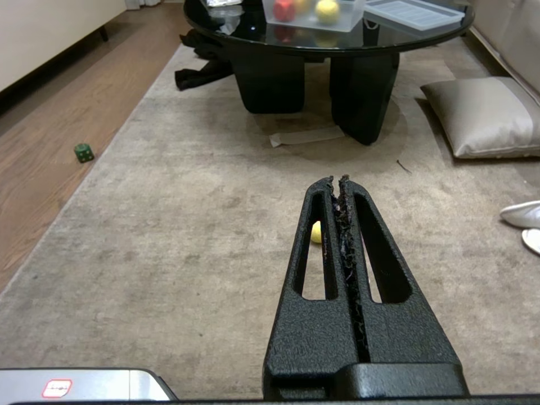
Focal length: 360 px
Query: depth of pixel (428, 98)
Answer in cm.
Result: 141.2 cm
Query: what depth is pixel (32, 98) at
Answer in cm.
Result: 166.5 cm
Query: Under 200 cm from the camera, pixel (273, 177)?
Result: yes
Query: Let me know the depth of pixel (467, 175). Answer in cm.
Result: 110.5 cm
